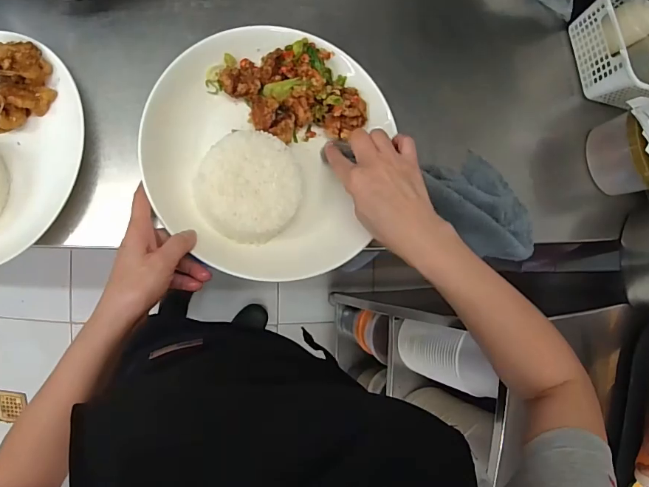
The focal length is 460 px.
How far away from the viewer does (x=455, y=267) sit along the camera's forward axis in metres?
0.382

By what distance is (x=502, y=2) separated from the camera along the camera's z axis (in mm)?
629

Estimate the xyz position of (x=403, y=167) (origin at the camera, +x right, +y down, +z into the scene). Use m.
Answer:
(0.074, -0.069, 0.411)

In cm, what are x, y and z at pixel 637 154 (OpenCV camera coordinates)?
(43.1, -10.6, 50.1)

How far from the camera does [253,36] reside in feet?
1.437

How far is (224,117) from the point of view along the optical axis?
444 millimetres

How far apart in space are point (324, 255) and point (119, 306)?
192 millimetres

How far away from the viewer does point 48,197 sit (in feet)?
1.176

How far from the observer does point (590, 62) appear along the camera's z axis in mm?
583

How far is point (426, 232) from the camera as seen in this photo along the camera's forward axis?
1.262ft

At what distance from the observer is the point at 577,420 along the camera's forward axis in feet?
1.028

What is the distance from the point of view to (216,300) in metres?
1.200

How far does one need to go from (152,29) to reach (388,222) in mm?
338

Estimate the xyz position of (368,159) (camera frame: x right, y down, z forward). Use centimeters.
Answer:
(4.1, -7.6, 41.2)
